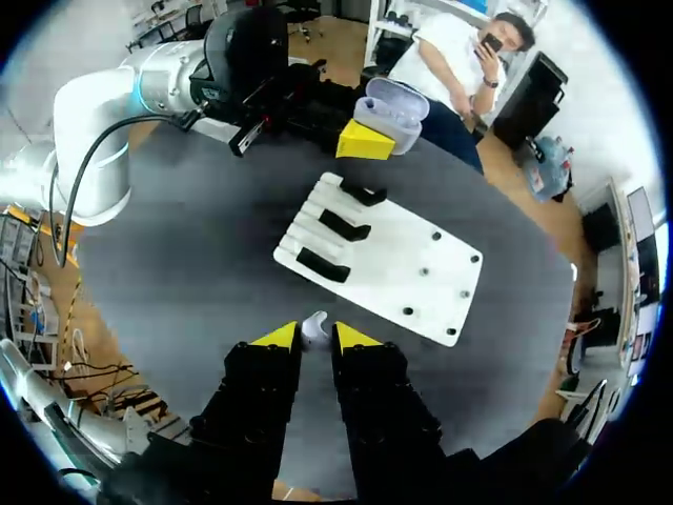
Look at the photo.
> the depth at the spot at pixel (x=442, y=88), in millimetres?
Approximately 678 millimetres.
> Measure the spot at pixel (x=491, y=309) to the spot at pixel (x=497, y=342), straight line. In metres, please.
Approximately 0.063 metres.
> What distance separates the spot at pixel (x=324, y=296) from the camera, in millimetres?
Approximately 292 millimetres.
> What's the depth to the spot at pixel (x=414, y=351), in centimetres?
Approximately 26.9 centimetres.
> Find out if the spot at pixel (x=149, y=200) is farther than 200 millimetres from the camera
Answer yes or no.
Yes.
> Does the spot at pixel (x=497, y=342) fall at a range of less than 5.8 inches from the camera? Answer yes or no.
No.
